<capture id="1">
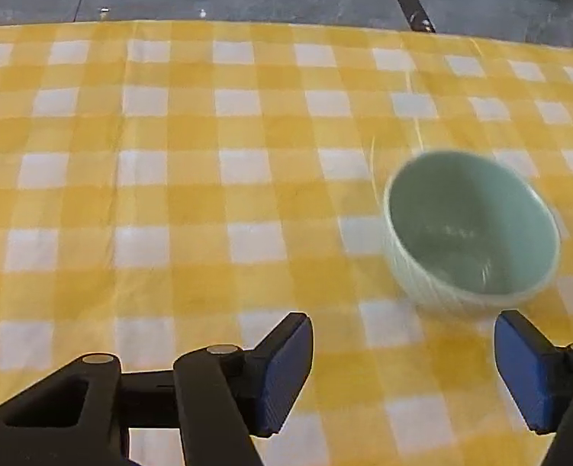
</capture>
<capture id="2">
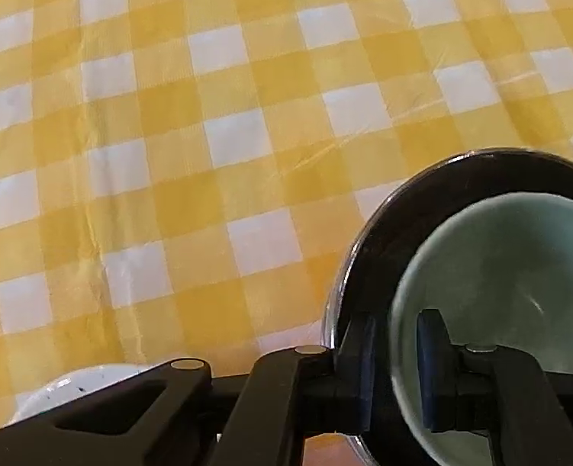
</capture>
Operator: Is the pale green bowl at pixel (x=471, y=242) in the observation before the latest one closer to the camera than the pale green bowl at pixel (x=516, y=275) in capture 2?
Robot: No
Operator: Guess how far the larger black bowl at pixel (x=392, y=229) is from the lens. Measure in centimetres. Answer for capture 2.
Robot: Roughly 14.1cm
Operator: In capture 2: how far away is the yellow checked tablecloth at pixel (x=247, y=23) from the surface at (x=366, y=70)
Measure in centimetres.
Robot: Roughly 6.6cm
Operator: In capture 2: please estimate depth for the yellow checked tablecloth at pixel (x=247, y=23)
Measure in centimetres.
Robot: Roughly 27.7cm
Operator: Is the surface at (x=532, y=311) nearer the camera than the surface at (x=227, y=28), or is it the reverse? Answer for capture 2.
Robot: The surface at (x=532, y=311)
